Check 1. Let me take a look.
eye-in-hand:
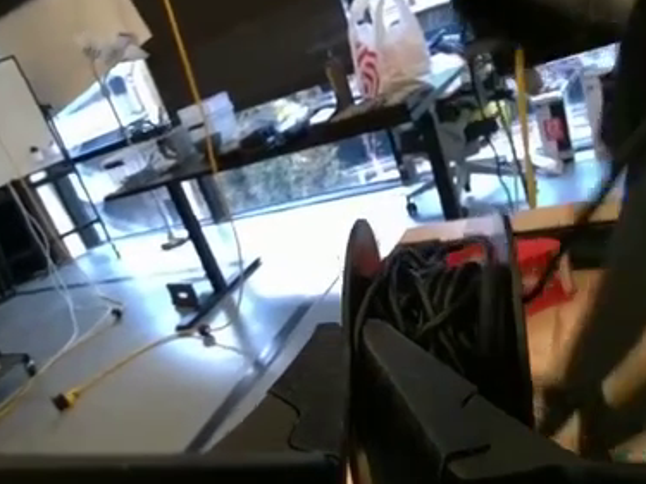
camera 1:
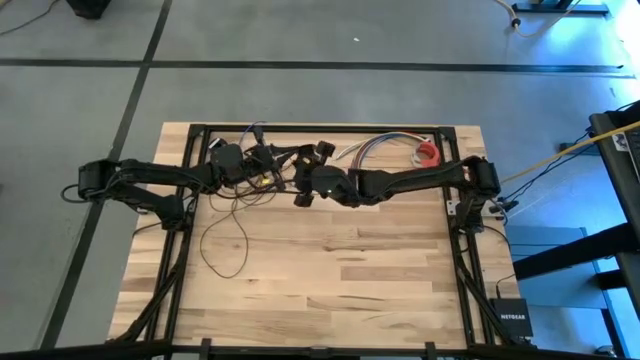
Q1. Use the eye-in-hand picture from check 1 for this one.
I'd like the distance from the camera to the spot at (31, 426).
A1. 2.43 m

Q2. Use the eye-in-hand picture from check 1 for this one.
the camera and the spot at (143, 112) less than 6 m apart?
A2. Yes

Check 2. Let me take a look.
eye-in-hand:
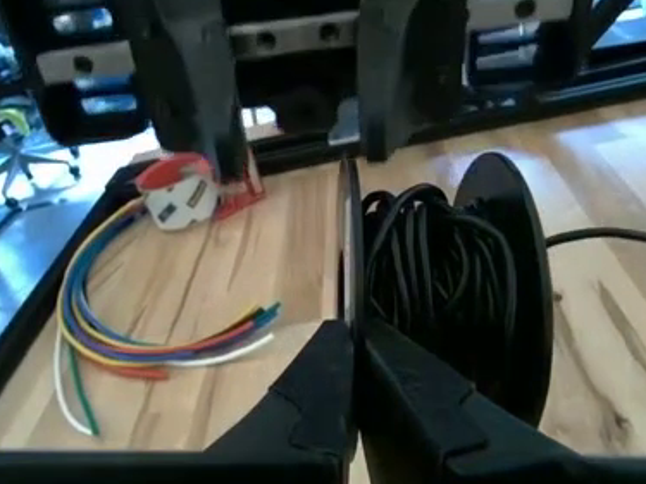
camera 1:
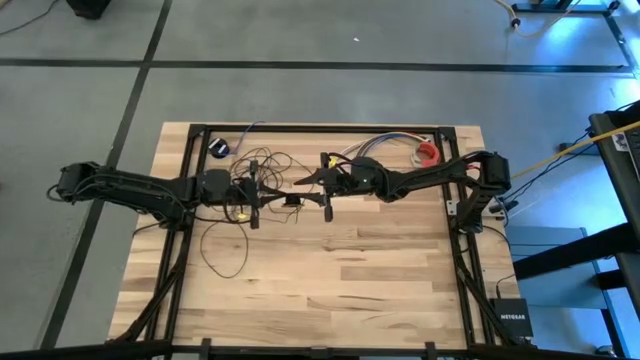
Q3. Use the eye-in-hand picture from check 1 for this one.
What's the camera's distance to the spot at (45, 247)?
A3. 4.14 m

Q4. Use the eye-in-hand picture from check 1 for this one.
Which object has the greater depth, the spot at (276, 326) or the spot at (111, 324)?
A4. The spot at (111, 324)

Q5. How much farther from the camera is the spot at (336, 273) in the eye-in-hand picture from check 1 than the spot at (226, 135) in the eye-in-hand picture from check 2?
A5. 2.80 m

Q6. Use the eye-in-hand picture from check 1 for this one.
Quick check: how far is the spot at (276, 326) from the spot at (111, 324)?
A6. 1.28 m

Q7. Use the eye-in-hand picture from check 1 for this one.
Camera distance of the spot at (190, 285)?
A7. 3.17 m

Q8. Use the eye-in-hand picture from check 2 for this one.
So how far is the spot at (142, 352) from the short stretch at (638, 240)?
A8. 0.39 m

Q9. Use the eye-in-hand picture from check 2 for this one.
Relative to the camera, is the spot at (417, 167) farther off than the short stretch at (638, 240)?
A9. Yes

